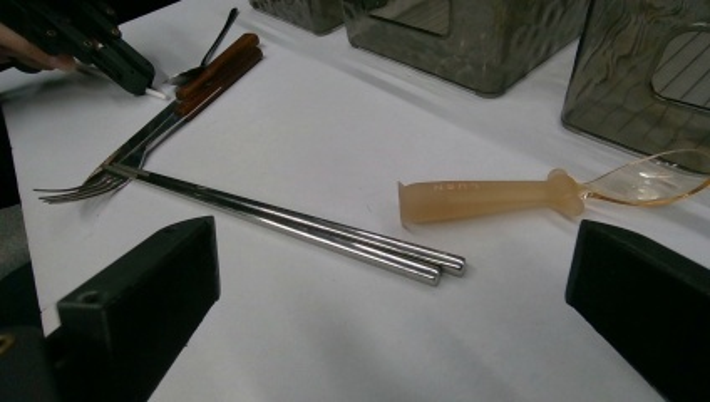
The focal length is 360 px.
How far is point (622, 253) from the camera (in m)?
0.075
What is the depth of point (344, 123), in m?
0.238
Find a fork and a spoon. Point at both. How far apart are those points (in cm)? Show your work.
Fork: pixel (240, 57), depth ≈ 31.1 cm
Spoon: pixel (657, 180), depth ≈ 16.4 cm
Gap in the image plane ≈ 26.2 cm
Depth gap = 31.1 − 16.4 = 14.7 cm
Total distance = √(gap in the image plane² + depth gap²) = √(26.2² + 14.7²) = 30.0 cm
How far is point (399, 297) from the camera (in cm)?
15.0
